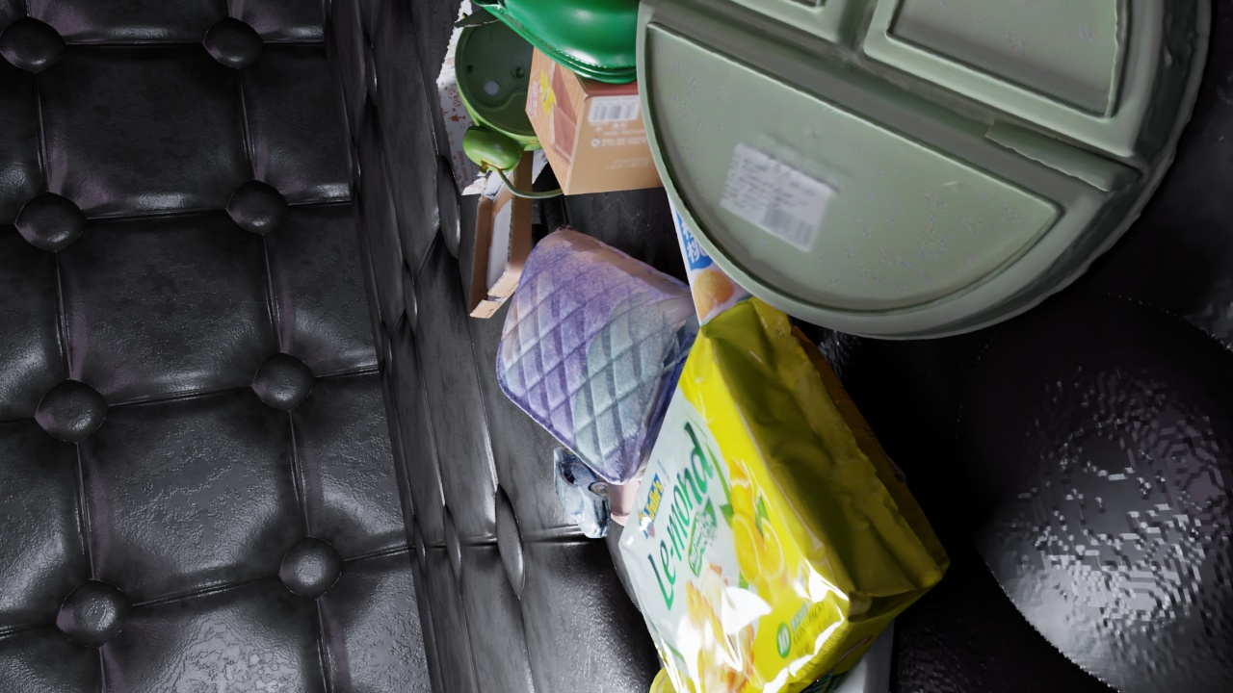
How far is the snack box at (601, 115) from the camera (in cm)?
57.0
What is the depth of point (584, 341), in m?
0.578
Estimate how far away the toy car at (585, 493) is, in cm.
77.4
